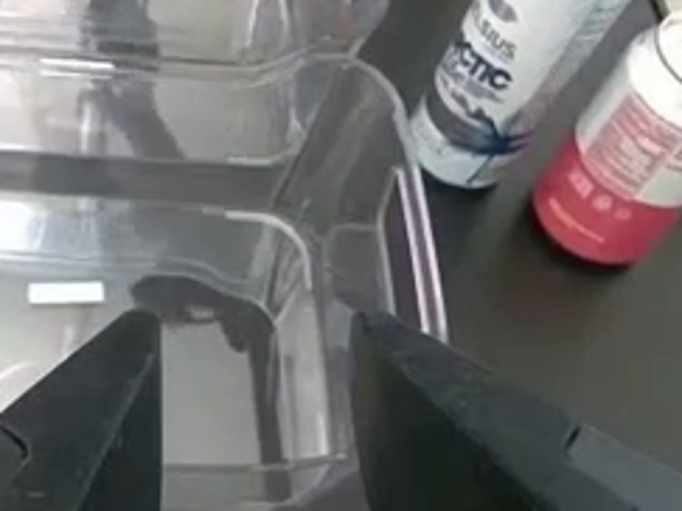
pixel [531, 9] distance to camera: 15.2 inches
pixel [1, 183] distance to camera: 16.1 inches
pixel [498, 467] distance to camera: 2.9 inches
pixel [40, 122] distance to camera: 17.0 inches
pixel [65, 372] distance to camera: 3.3 inches
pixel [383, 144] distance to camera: 14.4 inches
